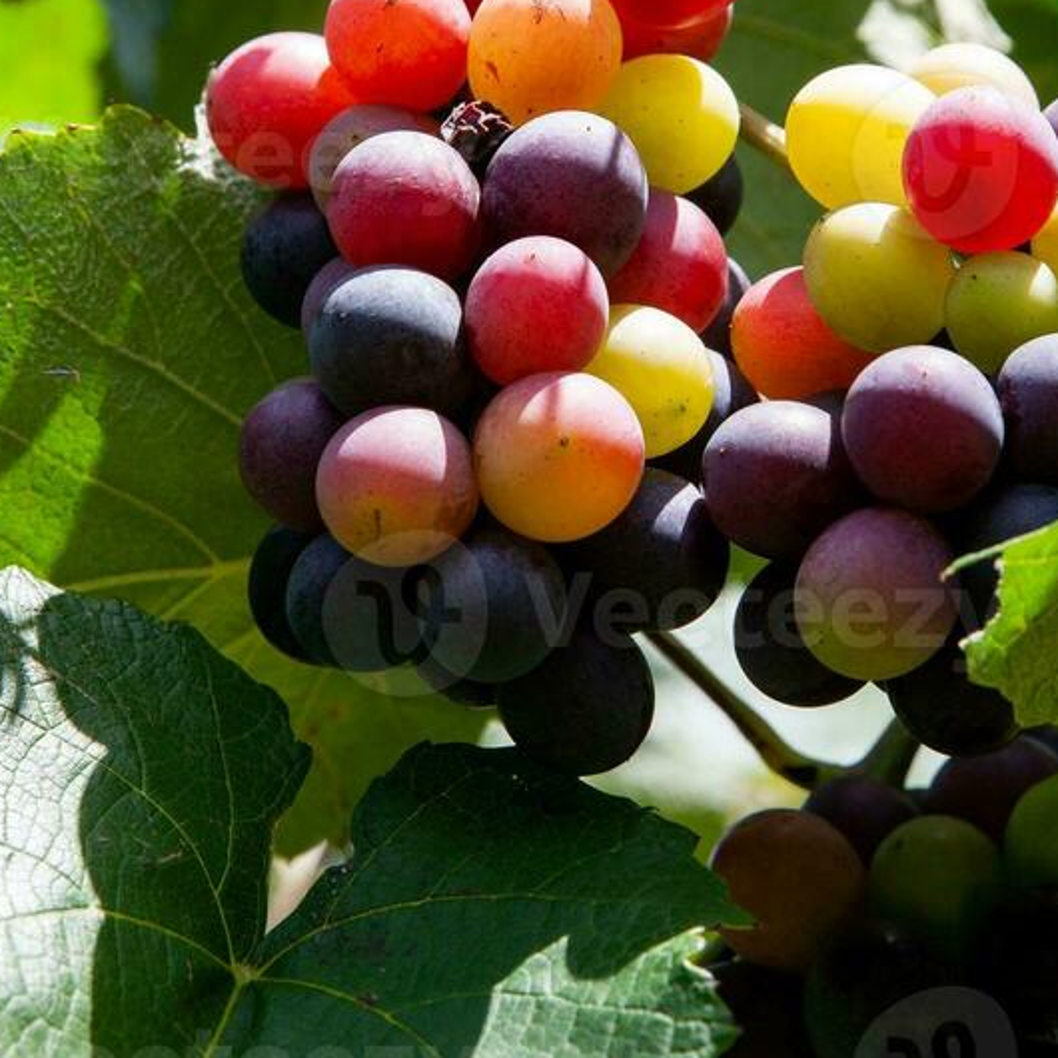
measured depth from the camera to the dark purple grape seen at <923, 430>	0.439 metres.
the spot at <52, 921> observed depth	0.452 metres.
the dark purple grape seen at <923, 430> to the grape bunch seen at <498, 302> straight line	0.052 metres.
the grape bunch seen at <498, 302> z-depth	0.452 metres.
